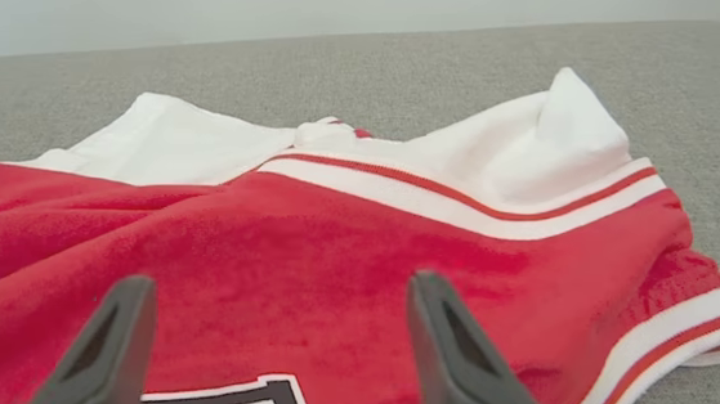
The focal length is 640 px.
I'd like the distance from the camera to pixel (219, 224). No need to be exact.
20 centimeters

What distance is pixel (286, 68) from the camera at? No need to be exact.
40 centimeters

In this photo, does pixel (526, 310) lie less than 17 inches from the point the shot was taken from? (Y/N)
Y

